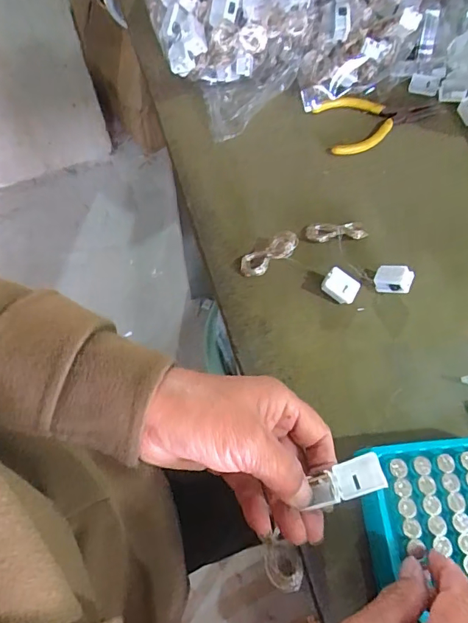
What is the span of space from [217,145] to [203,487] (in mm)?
363

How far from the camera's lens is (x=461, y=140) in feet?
1.434

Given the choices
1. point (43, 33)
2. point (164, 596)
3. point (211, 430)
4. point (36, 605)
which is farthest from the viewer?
point (43, 33)

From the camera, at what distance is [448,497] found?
28.2 centimetres

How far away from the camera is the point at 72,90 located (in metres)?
1.007

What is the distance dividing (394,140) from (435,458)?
0.292 meters

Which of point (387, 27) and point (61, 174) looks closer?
point (387, 27)

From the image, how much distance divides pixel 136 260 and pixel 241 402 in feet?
3.172

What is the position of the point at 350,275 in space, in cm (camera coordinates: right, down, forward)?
(9.2, -2.8, 36.0)

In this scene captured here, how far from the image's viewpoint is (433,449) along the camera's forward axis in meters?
0.294

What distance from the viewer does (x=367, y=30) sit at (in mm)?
414

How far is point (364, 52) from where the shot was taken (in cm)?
40.5

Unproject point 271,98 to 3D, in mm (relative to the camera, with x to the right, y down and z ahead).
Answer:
(36, -203, 434)

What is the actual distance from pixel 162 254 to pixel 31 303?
2.933 feet

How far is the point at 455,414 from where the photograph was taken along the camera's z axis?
336 millimetres

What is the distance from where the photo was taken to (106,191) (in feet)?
3.890

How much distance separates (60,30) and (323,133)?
2.380 feet

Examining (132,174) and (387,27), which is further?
(132,174)

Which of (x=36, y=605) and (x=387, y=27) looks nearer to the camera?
(x=36, y=605)

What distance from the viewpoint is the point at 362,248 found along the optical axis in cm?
38.6

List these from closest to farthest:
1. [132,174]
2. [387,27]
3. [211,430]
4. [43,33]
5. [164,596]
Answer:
[211,430] < [164,596] < [387,27] < [43,33] < [132,174]

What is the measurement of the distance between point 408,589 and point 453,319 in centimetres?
20.8

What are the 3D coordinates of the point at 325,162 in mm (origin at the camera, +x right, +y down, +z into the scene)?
(85, -139, 423)
